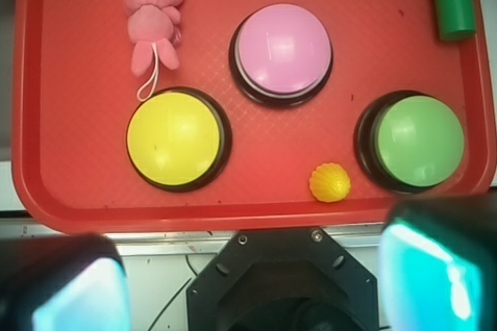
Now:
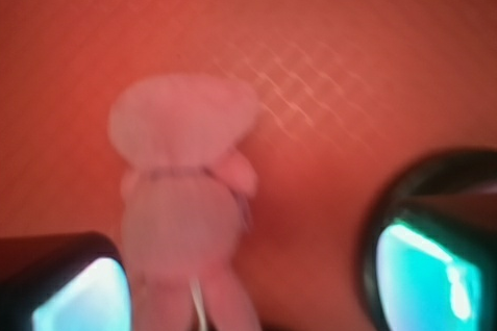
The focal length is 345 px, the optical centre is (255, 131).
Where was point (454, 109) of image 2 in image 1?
out of view
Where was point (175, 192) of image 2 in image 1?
[147, 9]
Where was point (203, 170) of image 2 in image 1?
[157, 6]
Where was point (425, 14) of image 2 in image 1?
out of view
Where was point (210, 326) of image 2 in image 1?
[159, 58]
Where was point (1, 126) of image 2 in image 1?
[76, 11]
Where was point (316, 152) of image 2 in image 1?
[210, 15]
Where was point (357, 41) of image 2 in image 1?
out of view
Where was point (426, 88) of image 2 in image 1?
out of view
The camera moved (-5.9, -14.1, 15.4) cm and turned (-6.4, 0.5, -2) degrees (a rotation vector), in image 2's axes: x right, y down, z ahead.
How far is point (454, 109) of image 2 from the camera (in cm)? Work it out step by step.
Match in image 1: out of view, so can't triangulate
Estimated depth ≈ 12.9 cm
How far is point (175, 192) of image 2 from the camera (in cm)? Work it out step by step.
Match in image 1: (147, 9)
Lens distortion: small
With the camera's turn undone = (147, 9) rotated by (6.4, -0.5, 2) degrees = (144, -41)
Parallax in y = -41 - 192 = -233 px
Pixels from centre = -41 - 131 = -172 px
Depth = (focal length × move down - pixels from centre × move ahead) / parallax = (345 × (-14.1) - (-172) × 15.4) / (-233) = (-4864.5 - (-2648.8)) / (-233) = -2215.7 / (-233) = 9.5 cm
